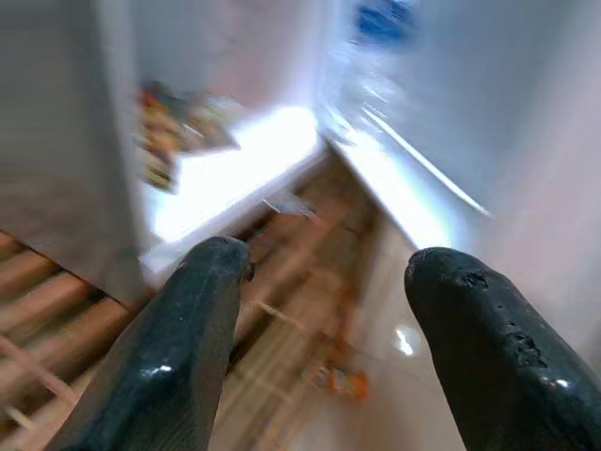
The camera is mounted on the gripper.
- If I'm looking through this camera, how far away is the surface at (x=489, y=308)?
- 68 mm.
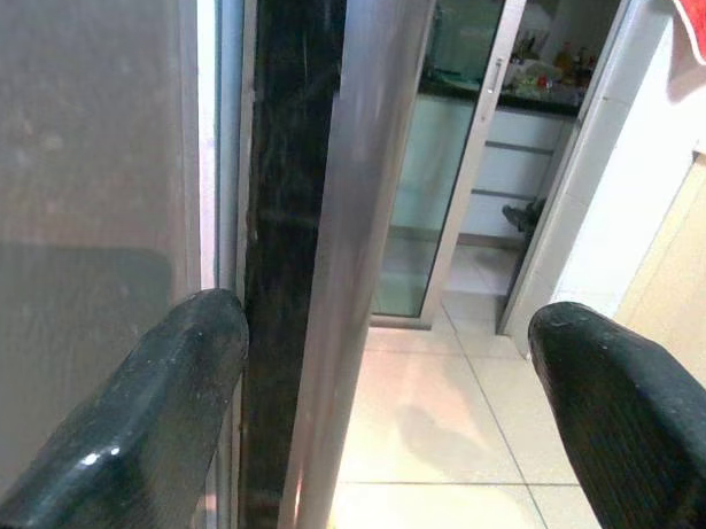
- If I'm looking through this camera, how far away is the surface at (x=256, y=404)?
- 115 mm.
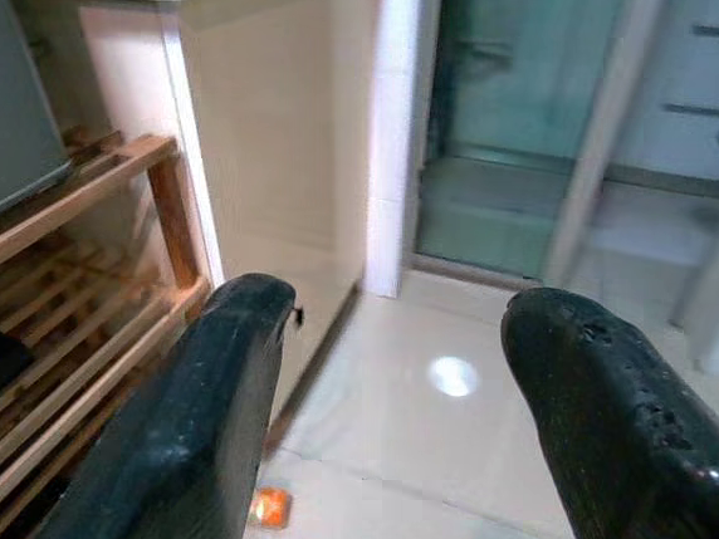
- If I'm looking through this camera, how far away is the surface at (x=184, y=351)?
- 69 mm.
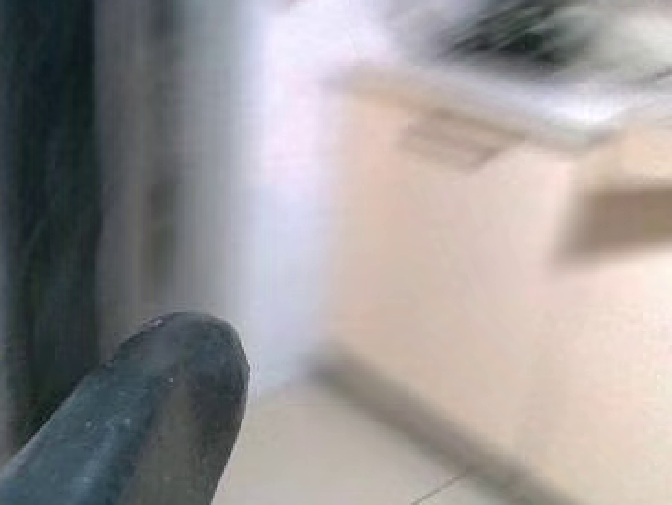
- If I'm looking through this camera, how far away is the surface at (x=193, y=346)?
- 88 mm.
